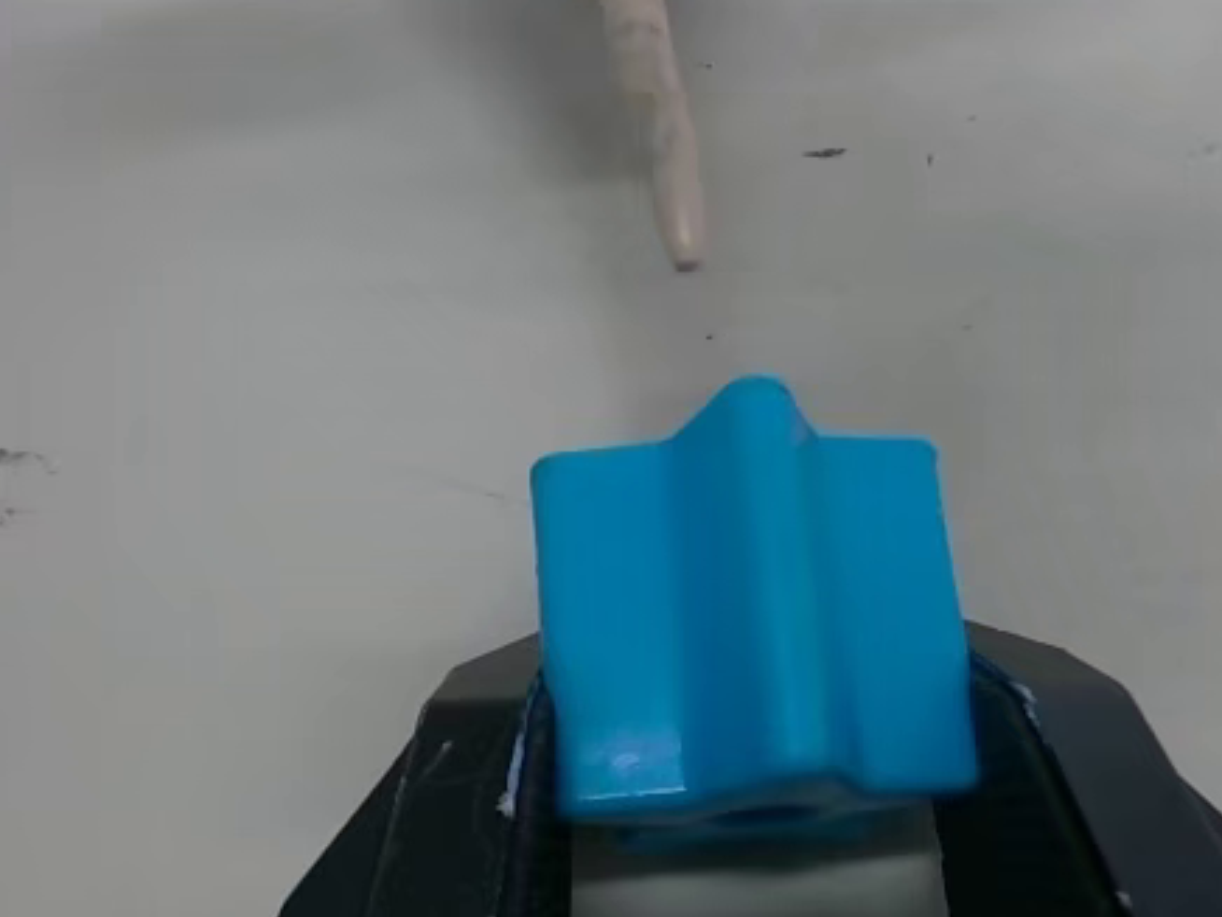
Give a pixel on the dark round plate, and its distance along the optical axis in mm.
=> no dark round plate in this image
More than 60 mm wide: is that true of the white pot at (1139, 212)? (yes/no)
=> not in view
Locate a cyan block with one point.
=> (752, 637)
